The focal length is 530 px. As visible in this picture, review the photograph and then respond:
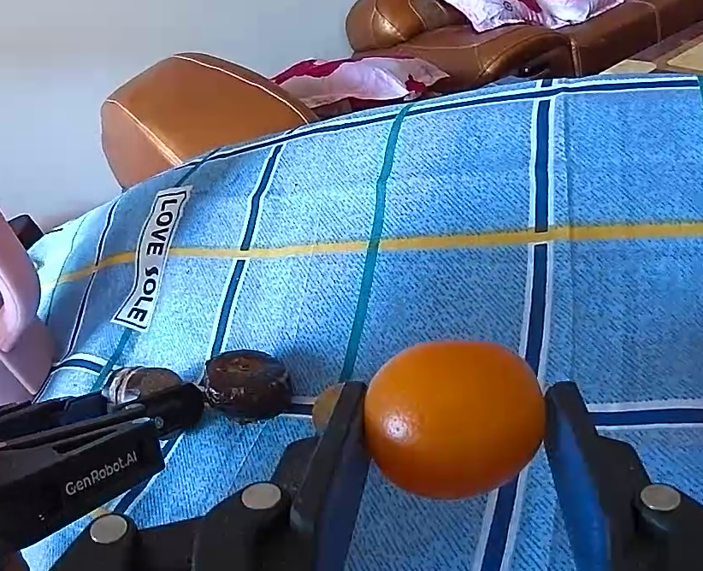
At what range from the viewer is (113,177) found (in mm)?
2034

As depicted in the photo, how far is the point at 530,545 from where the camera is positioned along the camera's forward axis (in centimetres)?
13.5

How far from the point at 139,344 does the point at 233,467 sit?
0.123 m

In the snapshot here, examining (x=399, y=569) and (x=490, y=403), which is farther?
(x=399, y=569)

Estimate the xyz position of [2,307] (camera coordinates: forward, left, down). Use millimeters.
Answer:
(278, 222, 16)

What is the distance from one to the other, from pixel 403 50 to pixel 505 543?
81.79 inches

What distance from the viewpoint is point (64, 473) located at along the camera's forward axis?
13.2 cm

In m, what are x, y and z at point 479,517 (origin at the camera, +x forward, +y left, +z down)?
(0.150, -0.037, 0.073)

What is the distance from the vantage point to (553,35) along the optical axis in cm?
171.4

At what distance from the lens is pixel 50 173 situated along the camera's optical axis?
74.05 inches

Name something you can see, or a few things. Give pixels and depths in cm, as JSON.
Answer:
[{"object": "orange", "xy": [453, 417], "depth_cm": 10.1}]

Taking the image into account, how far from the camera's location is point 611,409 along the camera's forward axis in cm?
15.9

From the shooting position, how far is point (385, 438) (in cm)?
10.6

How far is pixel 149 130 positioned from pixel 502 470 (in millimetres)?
1081

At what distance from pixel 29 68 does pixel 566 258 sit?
2.198m

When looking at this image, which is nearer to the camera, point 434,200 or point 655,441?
point 655,441

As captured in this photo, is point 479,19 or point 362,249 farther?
point 479,19

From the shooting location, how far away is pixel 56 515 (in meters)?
0.126
